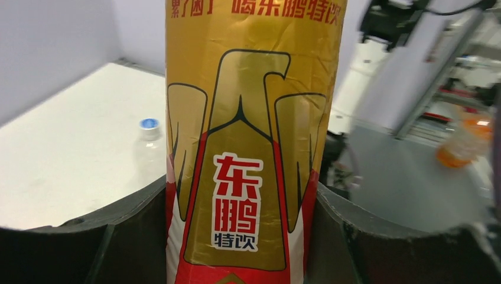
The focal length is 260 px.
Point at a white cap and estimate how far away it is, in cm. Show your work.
Position in the image: (150, 128)
Edges: (148, 118), (152, 140)
Span in the image = √((152 − 148)² + (140 − 118)²) = 22 px
True span ≈ 3.5 cm
Depth = focal length × true span ÷ span in the image = 260 × 3.5 ÷ 22 = 41.4 cm
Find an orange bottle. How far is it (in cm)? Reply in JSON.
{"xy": [467, 145], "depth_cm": 70.8}
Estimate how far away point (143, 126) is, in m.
0.393
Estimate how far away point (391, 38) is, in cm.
44.3
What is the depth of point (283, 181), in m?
0.086
